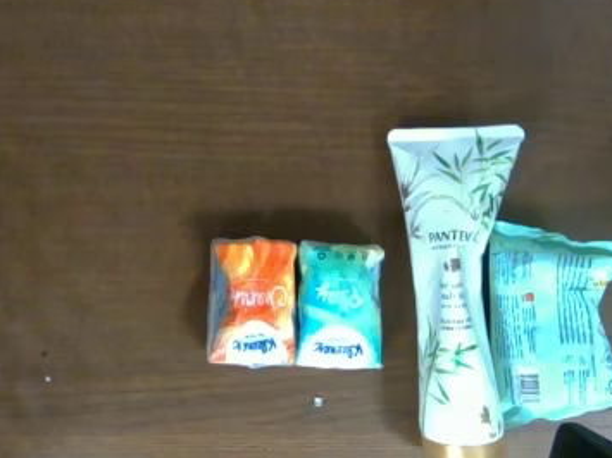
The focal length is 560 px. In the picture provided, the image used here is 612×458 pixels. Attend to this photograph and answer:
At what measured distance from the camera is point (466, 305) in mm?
314

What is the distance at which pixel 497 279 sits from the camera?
0.342m

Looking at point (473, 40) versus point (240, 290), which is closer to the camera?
point (240, 290)

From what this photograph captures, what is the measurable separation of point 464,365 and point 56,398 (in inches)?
9.89

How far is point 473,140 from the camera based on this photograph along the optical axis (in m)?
0.334

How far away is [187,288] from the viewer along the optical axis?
0.350 m

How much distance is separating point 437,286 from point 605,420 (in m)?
0.168

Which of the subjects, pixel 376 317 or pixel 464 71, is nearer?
pixel 376 317

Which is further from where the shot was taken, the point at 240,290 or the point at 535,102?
the point at 535,102

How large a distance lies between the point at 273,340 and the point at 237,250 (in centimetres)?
5.7

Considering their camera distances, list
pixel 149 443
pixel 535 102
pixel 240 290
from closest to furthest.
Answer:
pixel 240 290 < pixel 149 443 < pixel 535 102

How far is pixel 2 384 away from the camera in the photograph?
33.9 cm

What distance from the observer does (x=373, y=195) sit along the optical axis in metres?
0.361

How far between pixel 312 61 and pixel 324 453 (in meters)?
0.252

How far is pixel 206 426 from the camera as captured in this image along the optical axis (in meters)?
0.350

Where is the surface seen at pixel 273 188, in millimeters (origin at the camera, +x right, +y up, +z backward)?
(-21, 25, -356)

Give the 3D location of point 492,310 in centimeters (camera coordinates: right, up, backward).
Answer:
(11.3, -5.0, -34.4)

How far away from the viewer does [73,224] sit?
34.5 cm

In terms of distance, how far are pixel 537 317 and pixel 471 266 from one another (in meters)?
0.059

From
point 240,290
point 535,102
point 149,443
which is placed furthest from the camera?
point 535,102

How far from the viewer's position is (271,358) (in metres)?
0.328

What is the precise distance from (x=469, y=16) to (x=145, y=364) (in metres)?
0.302

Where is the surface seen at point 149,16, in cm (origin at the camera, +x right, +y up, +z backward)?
(-9.8, 13.2, -35.1)
